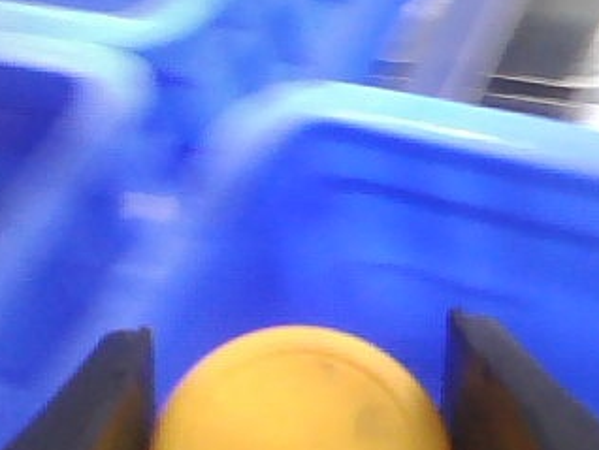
1. How much distance separates the camera from pixel (424, 14)?
Approximately 496 millimetres
2. As seen in the photo, which lies farther from the camera: pixel (339, 27) or pixel (275, 385)?
Pixel (339, 27)
3. How far is pixel (424, 14) away from pixel (275, 385)?
Approximately 416 millimetres
4. how far apart pixel (339, 27) and pixel (130, 396)
Approximately 347 millimetres
5. How much distance separates the camera from pixel (590, 29)?
Approximately 481 millimetres
6. Does the camera see pixel (424, 217) from a shorter distance than pixel (338, 441)?
No
7. How far does pixel (130, 396) lie from the point of view of this shot?
Approximately 100 millimetres
8. Determine the distance from pixel (338, 441) to pixel (590, 29).
Approximately 424 millimetres
